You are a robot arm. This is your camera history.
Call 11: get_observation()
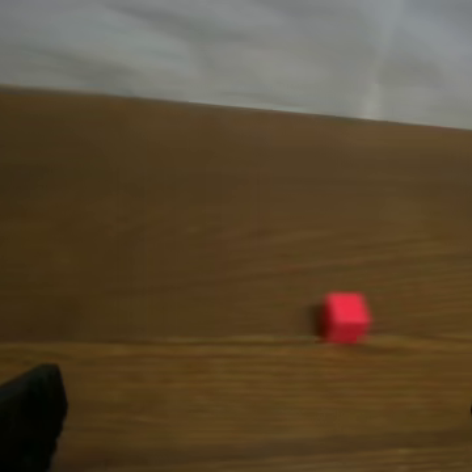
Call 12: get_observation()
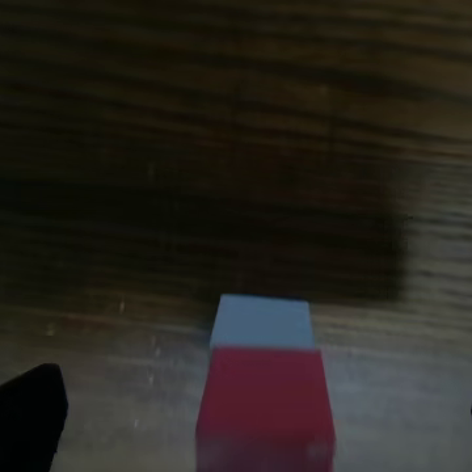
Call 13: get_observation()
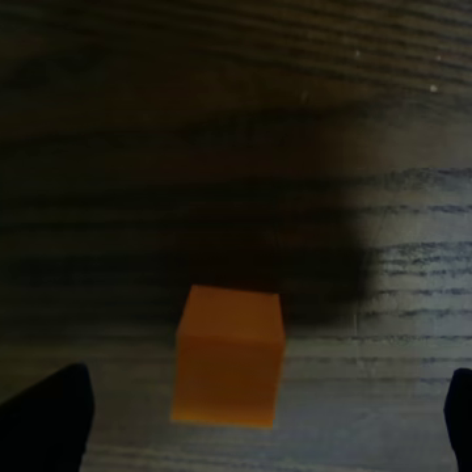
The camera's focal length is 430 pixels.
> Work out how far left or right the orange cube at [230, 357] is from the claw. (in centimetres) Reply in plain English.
About 0.8 centimeters to the left, I think.
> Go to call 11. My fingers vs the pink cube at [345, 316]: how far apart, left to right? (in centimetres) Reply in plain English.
About 4.7 centimeters to the right, I think.
